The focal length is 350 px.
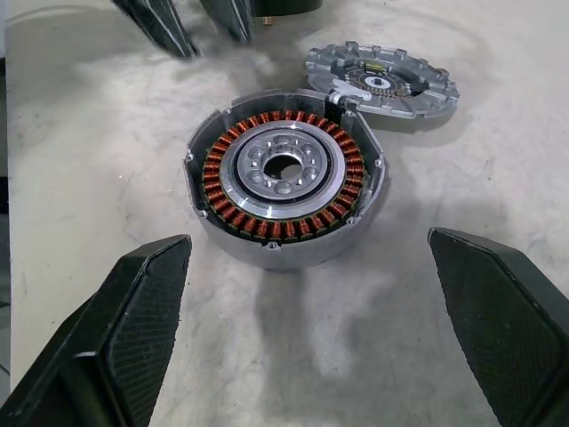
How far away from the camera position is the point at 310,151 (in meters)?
0.175

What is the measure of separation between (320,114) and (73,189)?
0.150 meters

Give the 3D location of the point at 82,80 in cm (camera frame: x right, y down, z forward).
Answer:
(-14.8, -10.0, 25.9)

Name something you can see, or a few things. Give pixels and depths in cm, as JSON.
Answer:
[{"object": "lid", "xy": [381, 80], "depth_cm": 22.1}, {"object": "motor housing", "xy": [268, 236], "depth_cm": 15.4}]

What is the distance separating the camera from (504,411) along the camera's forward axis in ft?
0.226

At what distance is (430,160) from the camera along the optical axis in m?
0.199

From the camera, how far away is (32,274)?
0.179m

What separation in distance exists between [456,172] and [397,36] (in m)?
0.131

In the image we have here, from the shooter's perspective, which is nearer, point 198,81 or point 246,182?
point 246,182

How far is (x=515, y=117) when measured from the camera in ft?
0.699

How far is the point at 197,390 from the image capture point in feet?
0.479

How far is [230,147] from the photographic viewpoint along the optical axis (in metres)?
0.179

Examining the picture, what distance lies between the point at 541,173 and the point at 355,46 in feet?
0.464

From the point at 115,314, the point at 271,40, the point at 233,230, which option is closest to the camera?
the point at 115,314

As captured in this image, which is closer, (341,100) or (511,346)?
(511,346)

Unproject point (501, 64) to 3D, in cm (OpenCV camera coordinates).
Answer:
(15.1, -10.3, 24.0)

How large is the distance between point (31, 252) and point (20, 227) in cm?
2.0

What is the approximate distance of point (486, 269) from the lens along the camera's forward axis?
0.075 meters
